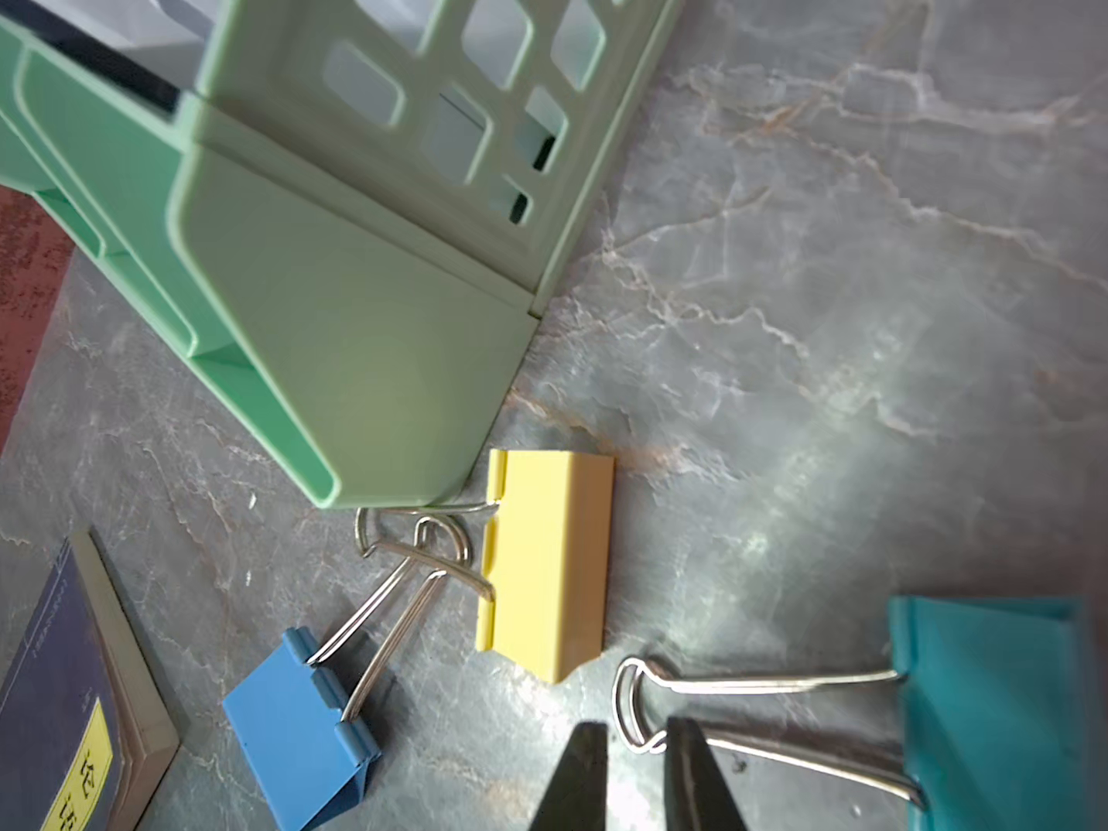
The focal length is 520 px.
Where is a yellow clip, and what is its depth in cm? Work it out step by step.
Location: (547, 536)
Opposite edges: (483, 561), (606, 570)
Apparent size = √((606 - 483)² + (570 - 561)²) = 123 px
Real size ≈ 3.4 cm
Distance from the camera = focal length × real size / apparent size = 520 × 3.4 / 123 = 14.4 cm
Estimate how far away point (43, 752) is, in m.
0.267
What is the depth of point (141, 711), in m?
0.231
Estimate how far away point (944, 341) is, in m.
0.114
